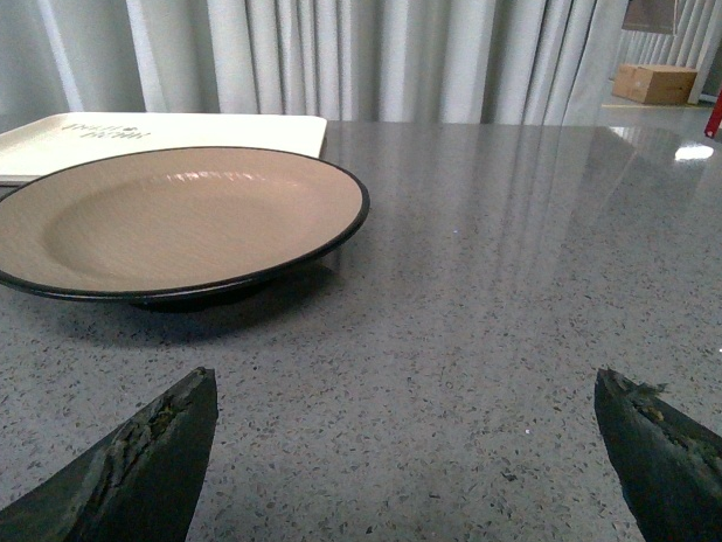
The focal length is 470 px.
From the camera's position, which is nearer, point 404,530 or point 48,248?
point 404,530

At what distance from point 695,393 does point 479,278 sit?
0.431 feet

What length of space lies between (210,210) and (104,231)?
2.80 inches

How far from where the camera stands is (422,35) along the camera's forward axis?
66.1 cm

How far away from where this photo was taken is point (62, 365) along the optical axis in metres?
0.225

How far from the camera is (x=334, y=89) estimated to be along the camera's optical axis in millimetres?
690

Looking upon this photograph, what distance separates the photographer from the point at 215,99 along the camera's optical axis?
0.726 meters

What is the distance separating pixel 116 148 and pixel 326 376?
1.571 ft

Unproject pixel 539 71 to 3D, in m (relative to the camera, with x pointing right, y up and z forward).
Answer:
(0.259, 0.290, 0.679)

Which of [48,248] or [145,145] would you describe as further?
[145,145]

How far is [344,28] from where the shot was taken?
2.112ft

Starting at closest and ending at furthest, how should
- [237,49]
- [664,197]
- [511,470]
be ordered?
[511,470]
[664,197]
[237,49]

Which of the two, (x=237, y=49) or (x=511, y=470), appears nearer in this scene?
(x=511, y=470)

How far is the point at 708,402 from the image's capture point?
8.38 inches

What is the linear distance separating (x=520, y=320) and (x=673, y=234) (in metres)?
0.203

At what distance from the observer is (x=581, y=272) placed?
0.317 m

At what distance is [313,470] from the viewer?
6.94 inches

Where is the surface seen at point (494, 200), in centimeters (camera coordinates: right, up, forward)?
(12.4, 6.6, 43.4)

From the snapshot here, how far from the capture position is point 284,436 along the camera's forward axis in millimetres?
190

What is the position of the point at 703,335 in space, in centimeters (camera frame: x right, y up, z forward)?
(19.1, -3.6, 25.7)

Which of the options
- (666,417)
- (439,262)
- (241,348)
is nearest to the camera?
(666,417)

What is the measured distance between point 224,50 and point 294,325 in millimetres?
549

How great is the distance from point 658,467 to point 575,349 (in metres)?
0.175
